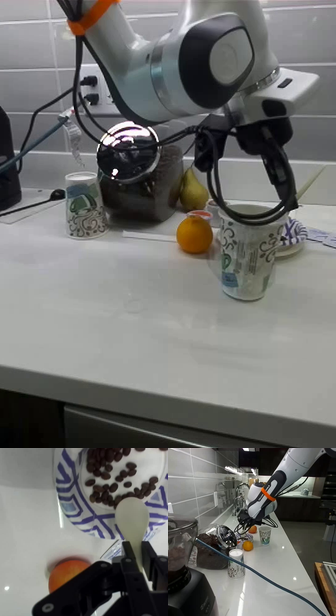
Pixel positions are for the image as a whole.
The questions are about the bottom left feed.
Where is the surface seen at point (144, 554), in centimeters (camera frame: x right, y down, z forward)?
(5.4, 2.1, 15.1)

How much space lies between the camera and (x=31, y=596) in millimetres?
362

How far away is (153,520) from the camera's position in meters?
0.20

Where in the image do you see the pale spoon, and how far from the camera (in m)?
(132, 514), 0.179 m

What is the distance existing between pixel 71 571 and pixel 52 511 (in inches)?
4.01

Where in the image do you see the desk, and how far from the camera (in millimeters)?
[19, 541], 247 millimeters

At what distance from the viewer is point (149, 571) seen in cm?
13.5

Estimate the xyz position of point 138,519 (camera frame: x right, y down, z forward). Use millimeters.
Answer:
(57, -13, 175)

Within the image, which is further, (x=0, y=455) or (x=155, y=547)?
(x=155, y=547)

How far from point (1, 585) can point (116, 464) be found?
0.890ft

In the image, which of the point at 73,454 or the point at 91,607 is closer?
the point at 91,607

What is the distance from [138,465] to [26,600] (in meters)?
0.34

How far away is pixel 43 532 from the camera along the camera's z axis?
0.798ft

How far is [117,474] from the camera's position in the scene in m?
0.19

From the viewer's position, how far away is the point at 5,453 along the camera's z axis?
0.549ft

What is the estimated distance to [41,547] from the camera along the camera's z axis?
0.863 ft

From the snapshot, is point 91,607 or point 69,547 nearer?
point 91,607

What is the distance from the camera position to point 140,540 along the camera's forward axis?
0.16m

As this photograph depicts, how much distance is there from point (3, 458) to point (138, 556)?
15.4 cm
